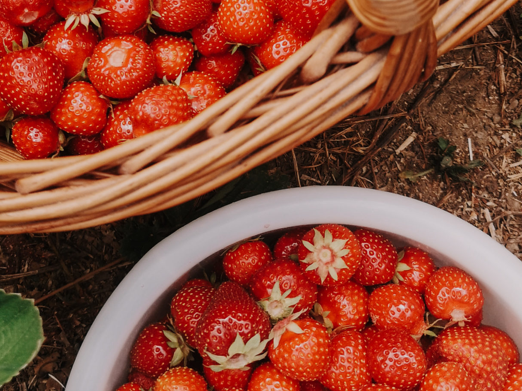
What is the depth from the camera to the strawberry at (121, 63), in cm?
45.6
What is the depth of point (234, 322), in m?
0.458
